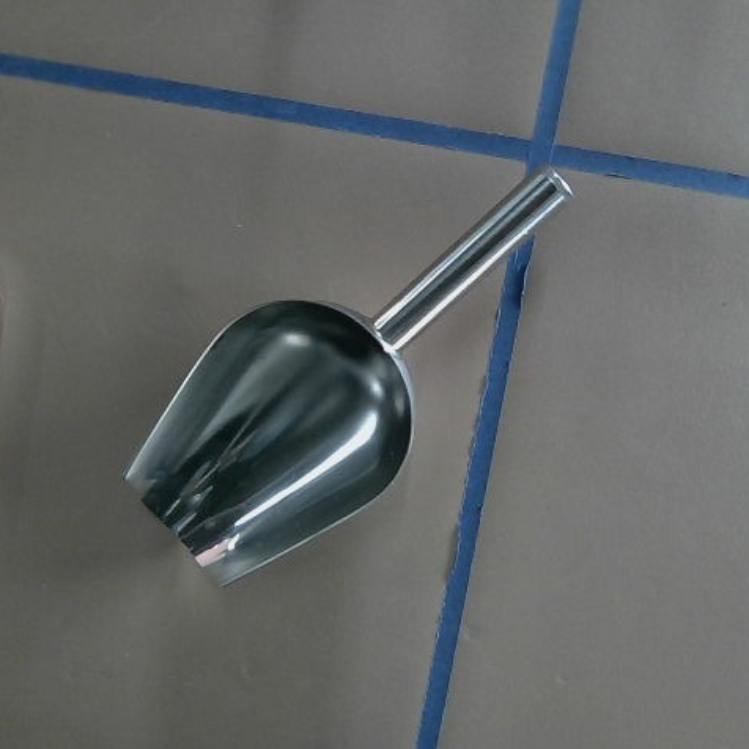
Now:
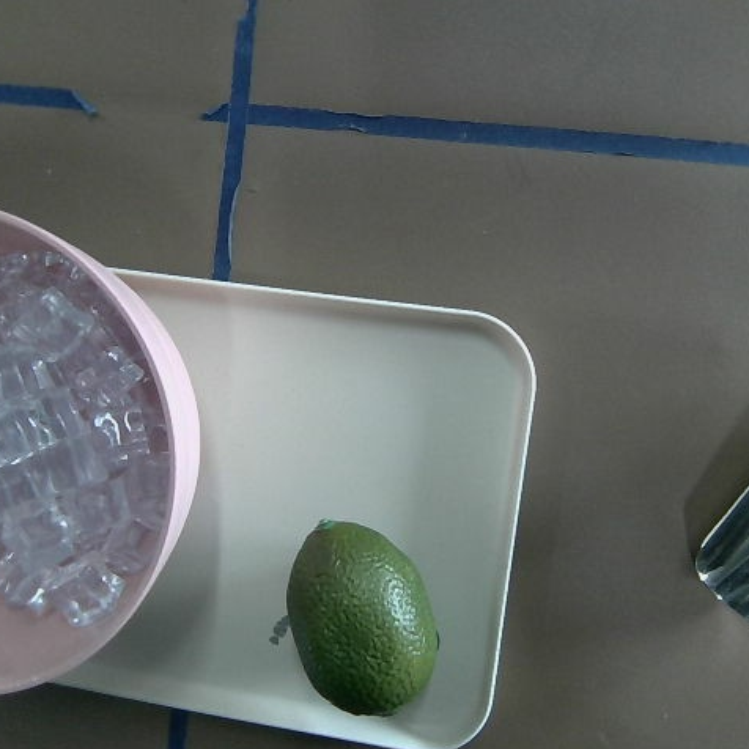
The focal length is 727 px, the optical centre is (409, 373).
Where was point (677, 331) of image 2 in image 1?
[144, 267]
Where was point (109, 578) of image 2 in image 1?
out of view
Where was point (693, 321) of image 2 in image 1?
[159, 259]
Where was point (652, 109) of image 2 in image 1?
[124, 46]
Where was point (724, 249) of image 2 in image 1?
[189, 189]
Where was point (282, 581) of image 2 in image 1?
out of view
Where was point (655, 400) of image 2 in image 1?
[122, 335]
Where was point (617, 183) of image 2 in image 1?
[90, 117]
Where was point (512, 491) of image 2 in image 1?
out of view
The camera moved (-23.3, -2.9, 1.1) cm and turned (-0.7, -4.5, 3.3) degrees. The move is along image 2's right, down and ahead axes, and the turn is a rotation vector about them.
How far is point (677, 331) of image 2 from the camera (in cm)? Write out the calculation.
Match in image 1: (144, 267)
Lens distortion: small
With the camera's turn undone = (144, 267) rotated by (0.7, 4.5, -3.3) degrees = (201, 274)
Shift in x = 201 - 677 = -476 px
Pixels from centre = 201 - 409 = -208 px
Depth = (focal length * move right - pixels from centre * move ahead) / shift = (727 * (-23.3) - (-208) * 1.1) / (-476) = (-16939.1 - (-228.8)) / (-476) = -16710.3 / (-476) = 35.1 cm
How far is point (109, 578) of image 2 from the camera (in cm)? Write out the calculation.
Match in image 1: out of view, so can't triangulate
Estimated depth ≈ 33.2 cm
